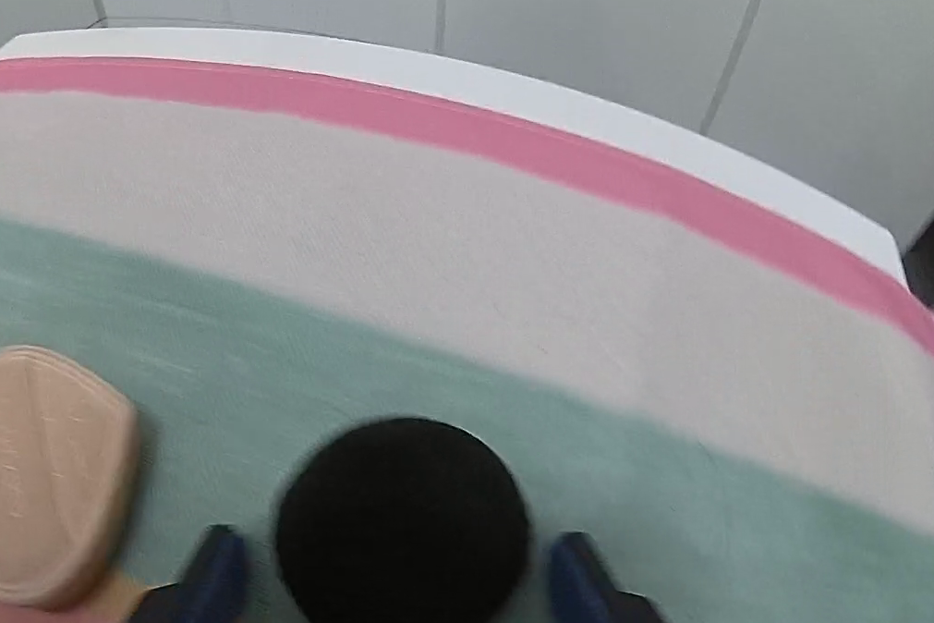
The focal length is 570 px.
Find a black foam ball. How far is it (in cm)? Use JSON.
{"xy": [401, 528], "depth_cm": 11.2}
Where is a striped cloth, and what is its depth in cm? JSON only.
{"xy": [278, 257], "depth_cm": 16.2}
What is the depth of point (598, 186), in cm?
17.9
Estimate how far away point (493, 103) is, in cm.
20.1
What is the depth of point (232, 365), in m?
0.145
